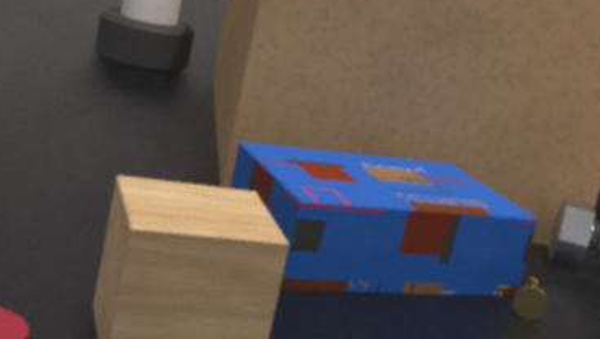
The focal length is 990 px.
Query: Estimate the camera's range to the point at (545, 253).
Result: 51 cm.
Query: does the point at (412, 133) sit further than 110 cm away from the lens
Yes or no?
Result: No.
Query: camera to the point at (506, 276) longer than camera to the point at (454, 91)? Yes or no?
Result: No.
Query: For this image, is the camera closer to the point at (145, 114) or not, when compared with the point at (570, 101)? Yes or no?
Result: No.
Query: What depth does the camera see the point at (248, 325) at?
Result: 31 cm.
Query: Estimate the distance that separates the point at (545, 253) and the point at (145, 114).
Result: 26 cm.
